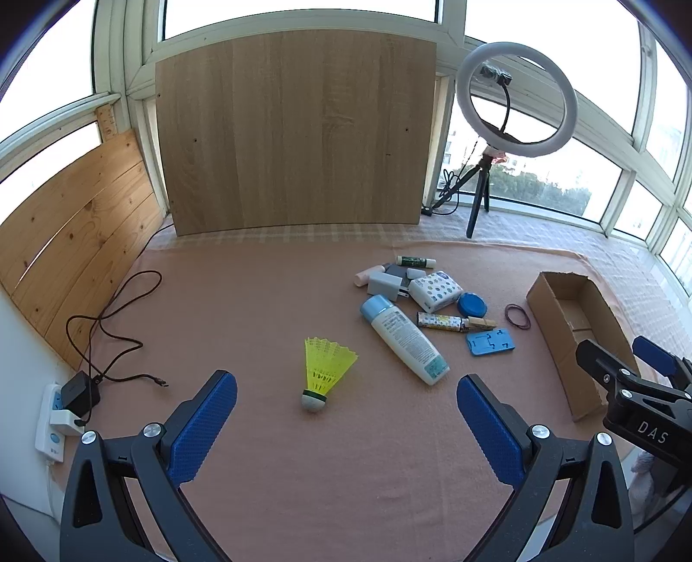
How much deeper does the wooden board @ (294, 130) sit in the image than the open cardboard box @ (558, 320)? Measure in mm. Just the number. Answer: 97
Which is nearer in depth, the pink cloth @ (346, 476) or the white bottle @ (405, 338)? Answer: pink cloth
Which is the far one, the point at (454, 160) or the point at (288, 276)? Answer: point at (454, 160)
